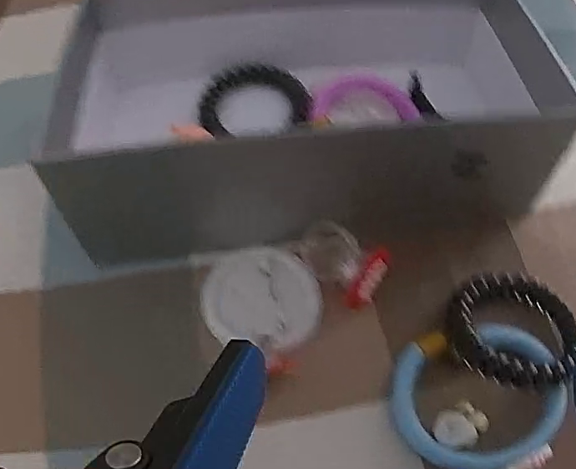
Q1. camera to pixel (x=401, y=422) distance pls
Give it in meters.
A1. Depth: 0.155 m.

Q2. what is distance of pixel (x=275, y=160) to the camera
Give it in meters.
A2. The camera is 0.153 m from pixel (x=275, y=160).

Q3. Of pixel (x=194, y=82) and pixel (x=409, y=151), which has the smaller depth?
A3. Pixel (x=409, y=151), it seems.

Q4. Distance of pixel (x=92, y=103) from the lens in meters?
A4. About 0.197 m.

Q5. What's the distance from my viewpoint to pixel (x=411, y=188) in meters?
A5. I'd estimate 0.174 m.

